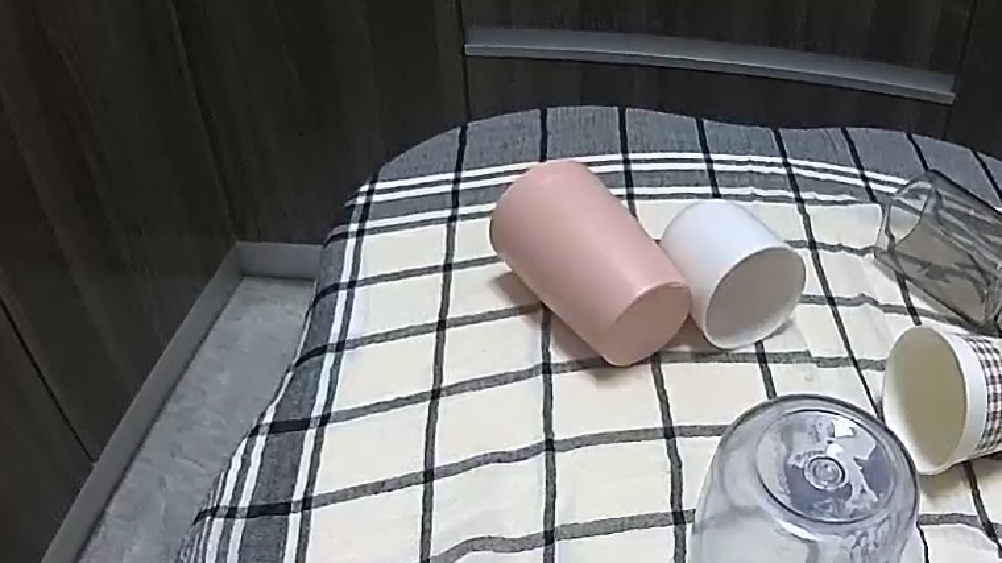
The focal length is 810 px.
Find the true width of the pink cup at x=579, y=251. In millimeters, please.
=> 66mm
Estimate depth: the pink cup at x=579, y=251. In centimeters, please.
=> 41.9cm
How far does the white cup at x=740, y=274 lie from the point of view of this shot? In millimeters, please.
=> 411mm
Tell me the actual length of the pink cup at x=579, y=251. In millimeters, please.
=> 121mm
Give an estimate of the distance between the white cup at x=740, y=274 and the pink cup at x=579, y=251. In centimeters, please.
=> 8.5cm
